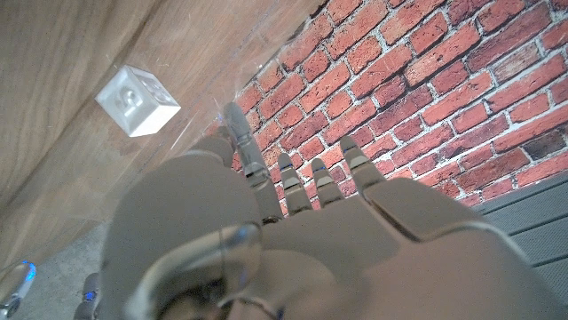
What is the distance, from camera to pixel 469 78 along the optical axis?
0.57 meters

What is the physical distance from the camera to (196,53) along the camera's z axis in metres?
0.30

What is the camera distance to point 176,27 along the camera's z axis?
0.23 meters

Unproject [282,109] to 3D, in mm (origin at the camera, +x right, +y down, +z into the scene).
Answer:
(12, -181, 702)

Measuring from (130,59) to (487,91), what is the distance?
0.85 meters

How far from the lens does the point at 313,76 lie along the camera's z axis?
2.108ft

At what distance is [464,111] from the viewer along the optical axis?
1.982 feet

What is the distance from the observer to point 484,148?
63.4 centimetres

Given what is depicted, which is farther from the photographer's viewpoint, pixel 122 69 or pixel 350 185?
pixel 350 185

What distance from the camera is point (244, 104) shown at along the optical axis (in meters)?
0.72

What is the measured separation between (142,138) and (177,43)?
243mm

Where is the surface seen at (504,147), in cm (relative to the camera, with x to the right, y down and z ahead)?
(71.0, -5.2, 62.3)

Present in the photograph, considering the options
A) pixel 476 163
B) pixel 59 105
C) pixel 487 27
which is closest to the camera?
pixel 59 105

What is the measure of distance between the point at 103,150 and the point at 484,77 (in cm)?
93.5

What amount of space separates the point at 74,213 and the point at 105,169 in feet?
0.63

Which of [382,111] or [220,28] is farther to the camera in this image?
[382,111]

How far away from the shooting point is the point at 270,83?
26.61 inches

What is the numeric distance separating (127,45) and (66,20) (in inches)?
2.27

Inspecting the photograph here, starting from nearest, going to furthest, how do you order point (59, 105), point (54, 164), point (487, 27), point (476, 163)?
point (59, 105)
point (54, 164)
point (487, 27)
point (476, 163)

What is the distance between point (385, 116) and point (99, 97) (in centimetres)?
70.1

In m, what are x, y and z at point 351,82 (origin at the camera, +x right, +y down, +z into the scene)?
(0.228, -0.242, 0.629)

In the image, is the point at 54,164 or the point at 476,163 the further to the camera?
the point at 476,163

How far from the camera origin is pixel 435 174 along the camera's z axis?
2.274 ft
